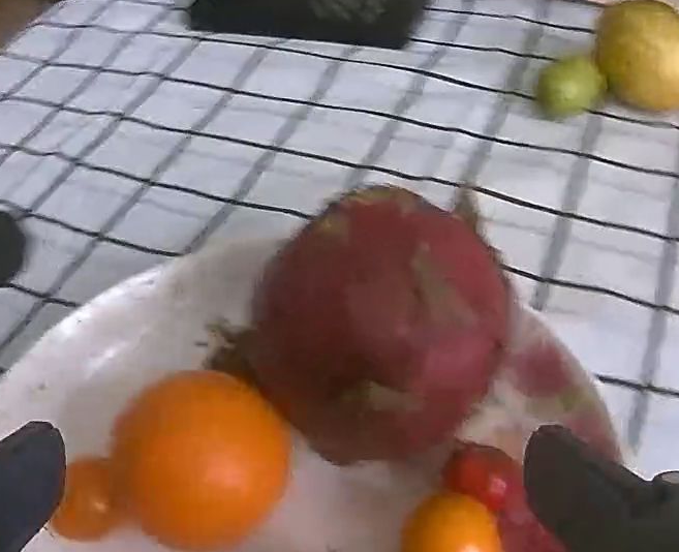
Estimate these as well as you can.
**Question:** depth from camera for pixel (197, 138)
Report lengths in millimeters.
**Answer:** about 378 mm

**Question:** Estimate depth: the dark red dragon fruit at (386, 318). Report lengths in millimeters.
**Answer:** about 190 mm

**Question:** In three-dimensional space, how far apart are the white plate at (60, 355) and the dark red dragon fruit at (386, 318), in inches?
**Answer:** about 4.8 in

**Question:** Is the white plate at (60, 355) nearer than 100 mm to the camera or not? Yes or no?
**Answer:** no

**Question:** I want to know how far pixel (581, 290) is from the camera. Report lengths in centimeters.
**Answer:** about 28.8 cm

